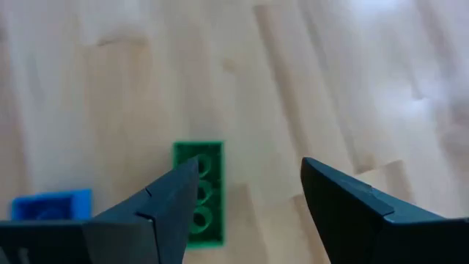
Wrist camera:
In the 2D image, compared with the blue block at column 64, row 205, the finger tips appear higher.
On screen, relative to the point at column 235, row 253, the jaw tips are higher.
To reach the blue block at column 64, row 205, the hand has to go left.
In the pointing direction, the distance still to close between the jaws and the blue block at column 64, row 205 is 1.5 cm.
